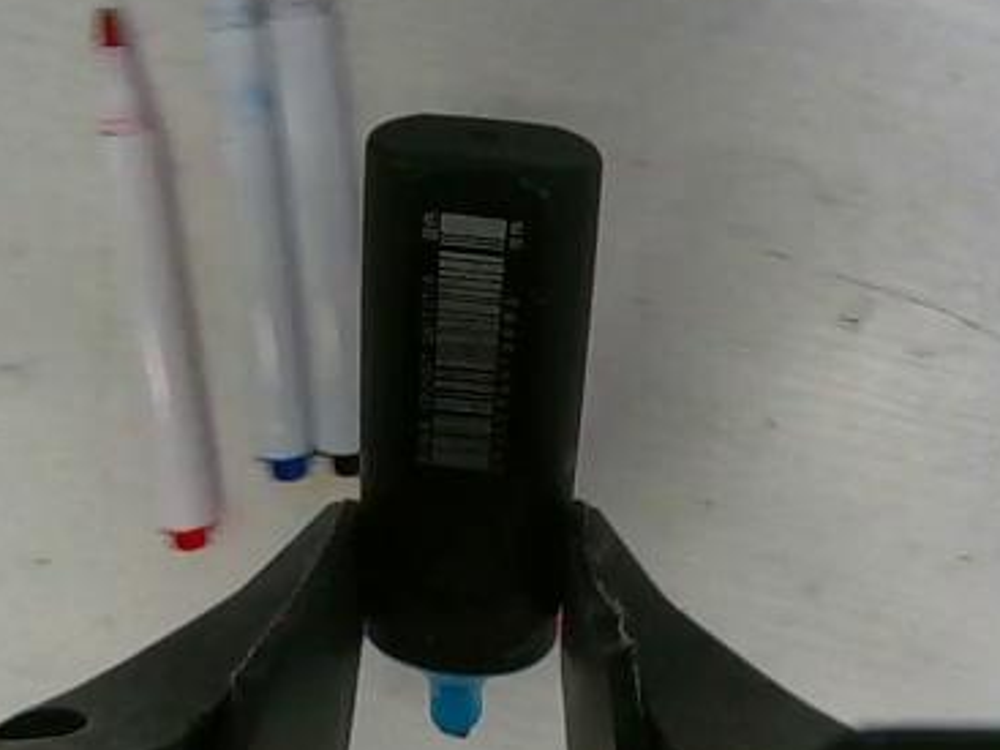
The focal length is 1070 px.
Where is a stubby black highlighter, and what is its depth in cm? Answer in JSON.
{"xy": [483, 205], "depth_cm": 10.8}
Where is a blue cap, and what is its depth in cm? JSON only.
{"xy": [459, 696], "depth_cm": 14.6}
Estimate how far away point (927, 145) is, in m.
0.150
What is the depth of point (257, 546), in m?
0.192
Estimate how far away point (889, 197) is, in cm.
15.3
